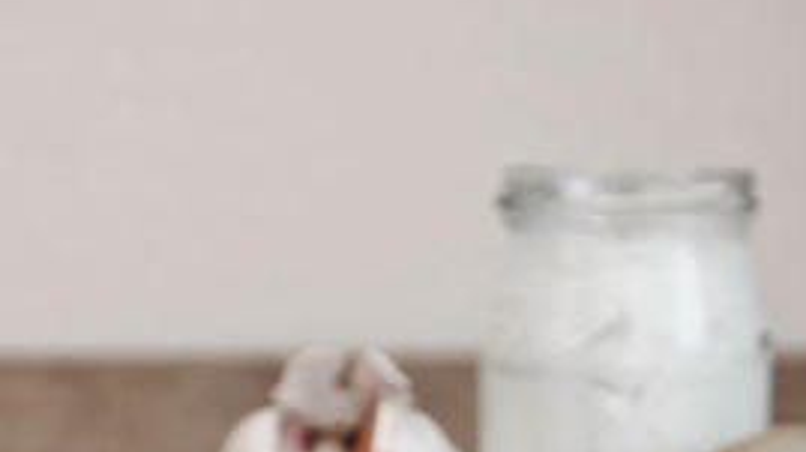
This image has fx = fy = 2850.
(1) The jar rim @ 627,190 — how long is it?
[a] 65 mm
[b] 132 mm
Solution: [a]
